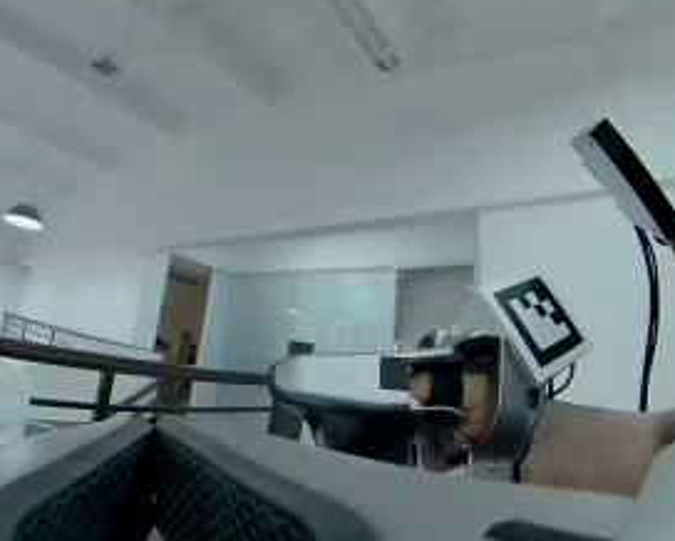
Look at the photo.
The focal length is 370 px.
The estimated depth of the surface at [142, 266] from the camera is 4541mm.
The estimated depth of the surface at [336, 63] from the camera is 3399mm.
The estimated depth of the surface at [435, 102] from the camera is 3069mm.
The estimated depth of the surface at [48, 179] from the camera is 4793mm.
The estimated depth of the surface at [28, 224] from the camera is 3614mm.
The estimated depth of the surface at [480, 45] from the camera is 2969mm.
